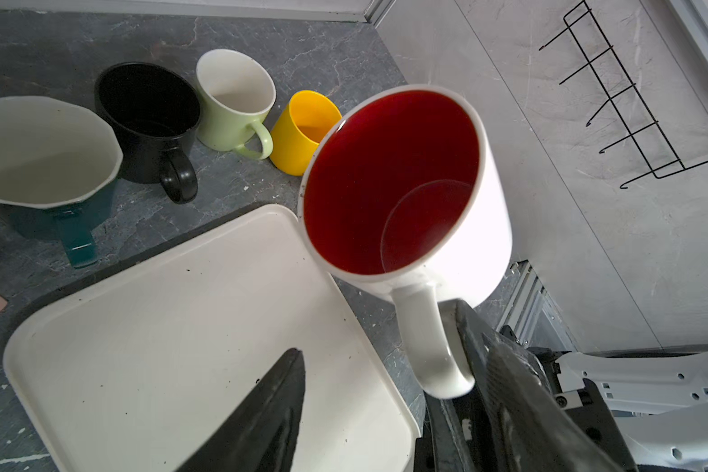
To drag the light green mug at pixel [233, 82] away from the handle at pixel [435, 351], should I pull it leftward in the picture? -> yes
Which side of the light green mug at pixel [233, 82], right or left, should a spoon go if it must sit between the light green mug at pixel [233, 82] and the handle in the picture? -> right
If the items were listed from top to bottom as they appear in the image, would the yellow mug at pixel [311, 114] come after the handle? -> no
If a banner gradually covered the image from the top down, which of the light green mug at pixel [233, 82] or the handle would be hidden first? -> the light green mug
